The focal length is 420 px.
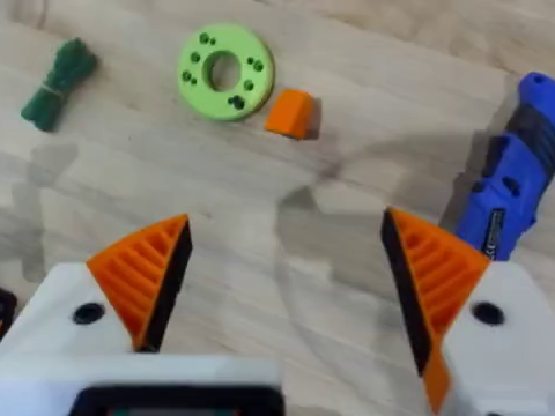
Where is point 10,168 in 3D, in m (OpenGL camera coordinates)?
(-0.291, 0.044, -0.459)

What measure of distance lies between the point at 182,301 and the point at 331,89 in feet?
0.851

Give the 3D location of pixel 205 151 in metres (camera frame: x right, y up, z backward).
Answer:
(-0.072, 0.056, -0.417)

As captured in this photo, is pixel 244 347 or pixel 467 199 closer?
pixel 467 199

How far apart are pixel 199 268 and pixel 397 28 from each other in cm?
29.6

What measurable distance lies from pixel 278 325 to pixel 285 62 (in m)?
0.256

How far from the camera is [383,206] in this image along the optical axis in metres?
0.392

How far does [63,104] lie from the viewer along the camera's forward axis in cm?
43.7

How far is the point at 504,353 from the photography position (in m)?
0.110

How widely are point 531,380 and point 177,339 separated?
394 mm

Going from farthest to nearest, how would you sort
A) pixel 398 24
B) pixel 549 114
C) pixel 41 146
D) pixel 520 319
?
pixel 41 146, pixel 398 24, pixel 549 114, pixel 520 319

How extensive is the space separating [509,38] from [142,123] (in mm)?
346

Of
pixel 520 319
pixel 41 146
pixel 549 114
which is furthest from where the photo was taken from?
pixel 41 146

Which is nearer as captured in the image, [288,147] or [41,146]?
[288,147]

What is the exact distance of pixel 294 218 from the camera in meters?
0.408

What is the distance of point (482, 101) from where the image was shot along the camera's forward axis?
367mm

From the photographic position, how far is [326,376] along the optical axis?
16.60 inches

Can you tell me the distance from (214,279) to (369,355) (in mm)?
169

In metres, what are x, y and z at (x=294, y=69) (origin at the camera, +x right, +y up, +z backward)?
(0.016, 0.130, -0.394)

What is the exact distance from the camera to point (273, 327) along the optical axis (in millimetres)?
425

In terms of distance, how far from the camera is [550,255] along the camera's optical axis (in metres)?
0.371

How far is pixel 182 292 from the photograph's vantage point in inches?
17.27

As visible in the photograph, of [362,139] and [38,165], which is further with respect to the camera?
[38,165]
